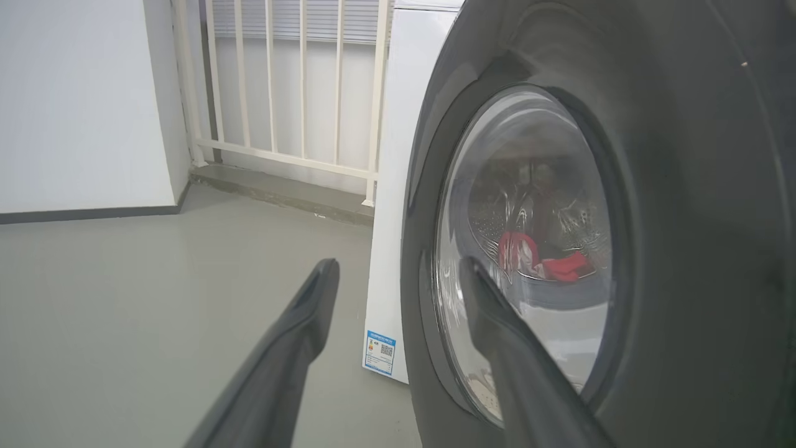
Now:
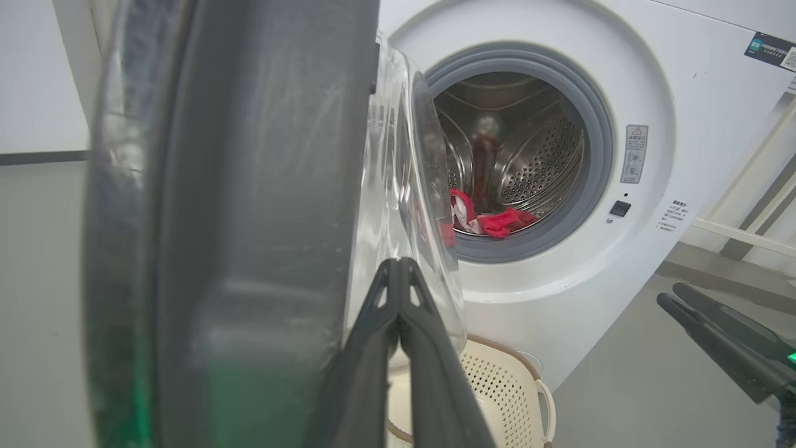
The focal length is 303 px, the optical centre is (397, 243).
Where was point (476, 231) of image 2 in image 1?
[542, 276]
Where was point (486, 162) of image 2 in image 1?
[545, 207]
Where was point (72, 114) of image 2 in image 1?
[158, 171]
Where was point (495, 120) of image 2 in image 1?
[549, 167]
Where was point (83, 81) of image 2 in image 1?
[170, 144]
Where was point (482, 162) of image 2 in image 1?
[541, 207]
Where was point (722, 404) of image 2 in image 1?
out of view
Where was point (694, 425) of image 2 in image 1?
out of view
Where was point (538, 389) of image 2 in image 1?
out of view
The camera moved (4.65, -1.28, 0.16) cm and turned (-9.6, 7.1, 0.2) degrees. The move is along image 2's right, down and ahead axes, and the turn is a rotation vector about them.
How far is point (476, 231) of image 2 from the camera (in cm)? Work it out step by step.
Match in image 1: (542, 276)
Lens distortion: small
With the camera's turn undone = (542, 276) rotated by (9.6, -7.1, -0.2) degrees = (498, 224)
Parallax in x = 498 − 476 = 22 px
Pixels from centre = 498 − 397 = 101 px
Depth = (focal length × move right − pixels from centre × move ahead) / parallax = (303 × 4.65 − 101 × 0.16) / 22 = (1408.95 − 16.16) / 22 = 1392.79 / 22 = 63.3 cm
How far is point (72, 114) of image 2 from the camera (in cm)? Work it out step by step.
Match in image 1: (158, 171)
Lens distortion: too large to triangulate
Estimated depth ≈ 110.0 cm
